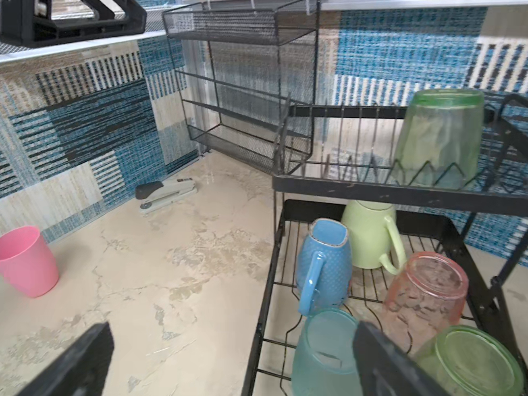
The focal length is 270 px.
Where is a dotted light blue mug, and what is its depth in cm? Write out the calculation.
Position in the image: (325, 266)
Edges: (296, 267), (351, 267)
Span in the image = 351 - 296 = 55 px
Real span: about 7.5 cm
Depth = focal length * real span / span in the image = 270 * 7.5 / 55 = 36.8 cm
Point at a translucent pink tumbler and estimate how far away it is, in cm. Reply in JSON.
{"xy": [427, 297], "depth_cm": 32.0}
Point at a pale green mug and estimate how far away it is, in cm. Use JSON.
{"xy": [368, 236], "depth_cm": 42.5}
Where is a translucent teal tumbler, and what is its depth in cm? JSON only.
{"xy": [323, 370], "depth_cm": 24.7}
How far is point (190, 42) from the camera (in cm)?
76.2
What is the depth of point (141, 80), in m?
0.73
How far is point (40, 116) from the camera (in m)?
0.59
